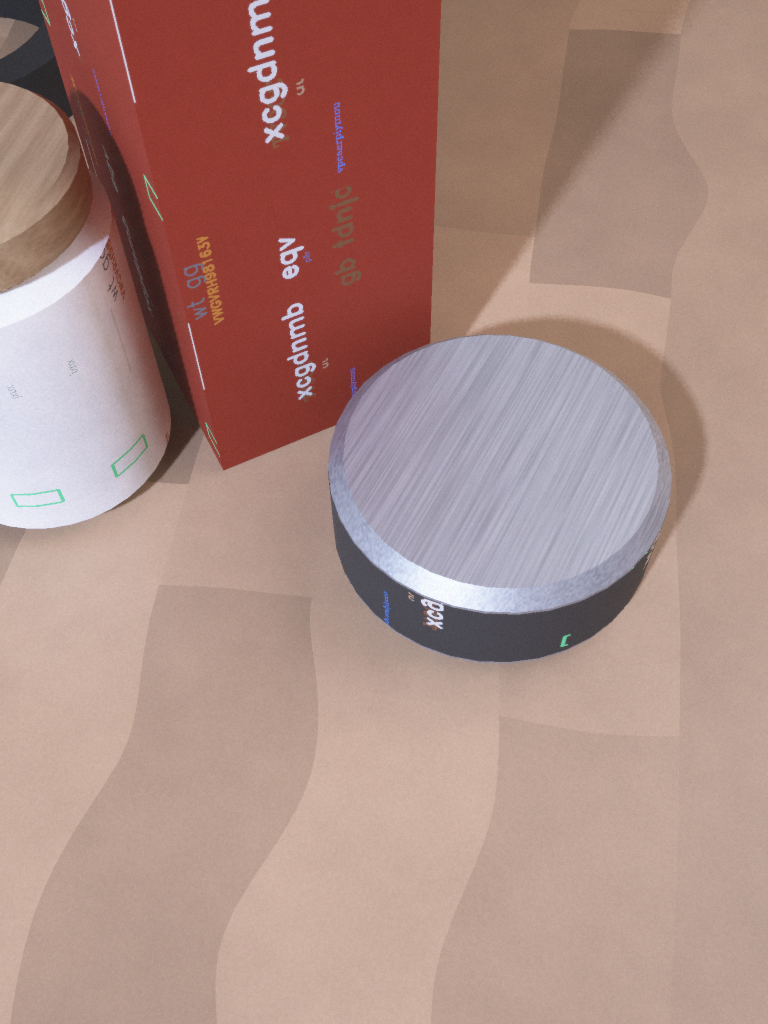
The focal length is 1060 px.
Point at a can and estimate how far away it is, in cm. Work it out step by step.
Location: (496, 496)
Opposite edges: (331, 443), (652, 550)
Span in pixels = √((652 − 331)² + (550 − 443)²) = 338 px
True span ≈ 8.2 cm
Depth = focal length × true span / span in pixels = 1060 × 8.2 / 338 = 25.7 cm
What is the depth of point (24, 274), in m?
0.221
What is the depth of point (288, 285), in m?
0.257
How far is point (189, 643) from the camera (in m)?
0.272
